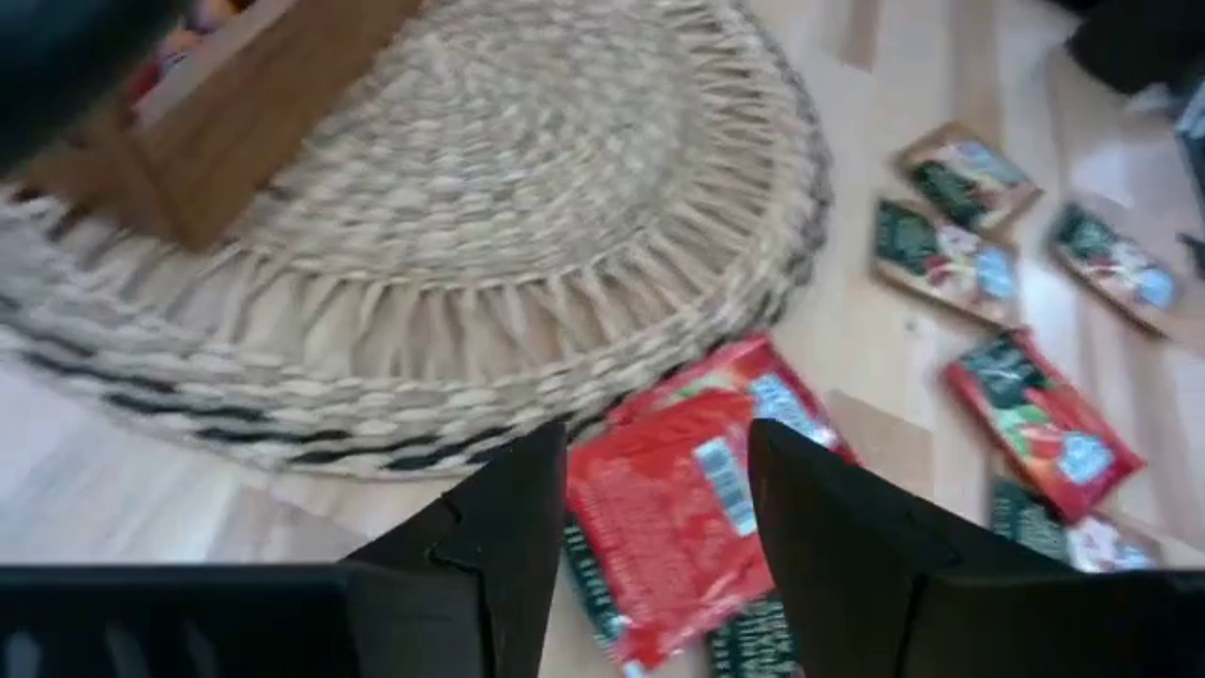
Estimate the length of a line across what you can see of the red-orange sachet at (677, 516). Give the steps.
Actual size ≈ 6.6 cm
Endpoints: (648, 417), (711, 628)
Size in pixels = √((711 - 648)² + (628 - 417)²) = 220 px
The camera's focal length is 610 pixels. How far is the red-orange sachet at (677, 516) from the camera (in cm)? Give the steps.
Distance from the camera = focal length × actual size / size in pixels = 610 × 6.6 / 220 = 18.3 cm
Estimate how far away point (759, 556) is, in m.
0.19
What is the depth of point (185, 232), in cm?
19.1
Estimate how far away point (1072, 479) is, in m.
0.24
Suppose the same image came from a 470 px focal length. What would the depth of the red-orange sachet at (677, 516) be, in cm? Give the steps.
Distance from the camera = focal length × actual size / size in pixels = 470 × 6.6 / 220 = 14.1 cm
